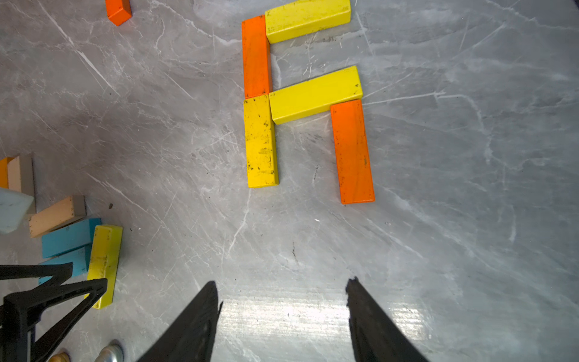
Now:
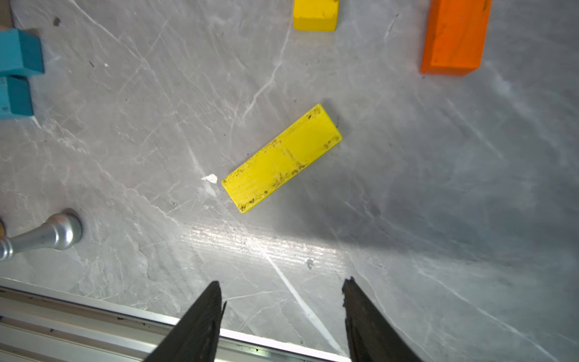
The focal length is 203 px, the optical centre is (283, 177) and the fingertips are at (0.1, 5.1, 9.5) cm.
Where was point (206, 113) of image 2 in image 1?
[204, 252]
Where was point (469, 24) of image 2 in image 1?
[359, 174]
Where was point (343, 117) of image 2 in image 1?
[296, 242]
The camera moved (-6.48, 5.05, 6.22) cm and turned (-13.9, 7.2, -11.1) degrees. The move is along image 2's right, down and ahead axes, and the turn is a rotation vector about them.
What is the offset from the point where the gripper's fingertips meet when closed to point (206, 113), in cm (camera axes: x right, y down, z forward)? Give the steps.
In image 1: (204, 252)
Lens distortion: small, but non-square pixels can throw off triangulation
Estimated depth ≈ 16.5 cm
Right of the camera ≈ -6.2 cm
Down from the camera ≈ -4.8 cm
From the fingertips = (right, down, depth) − fingertips = (-6.2, -4.8, 16.5) − (0.1, 5.1, 9.5) = (-6.3, -9.9, 7.0) cm
Would closing now pinch that exact spot? no
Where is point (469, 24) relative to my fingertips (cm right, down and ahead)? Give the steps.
In image 1: (359, 174)
Lens distortion: small
With the camera's turn undone = (359, 174) rotated by (13.9, -7.2, 11.1) degrees = (337, 137)
Parallax in x = 337 − 469 = -132 px
Pixels from centre = 337 − 283 = 54 px
Depth = (focal length × move right − pixels from centre × move ahead) ÷ parallax = (203 × (-6.48) − 54 × 6.22) ÷ (-132) = (-1315.44 − 335.88) ÷ (-132) = -1651.32 ÷ (-132) = 12.5 cm
Right of the camera ≈ 11.5 cm
Down from the camera ≈ -8.7 cm
From the fingertips = (right, down, depth) − fingertips = (11.5, -8.7, 12.5) − (0.1, 5.1, 9.5) = (11.4, -13.8, 3.0) cm
Would closing now pinch that exact spot? no
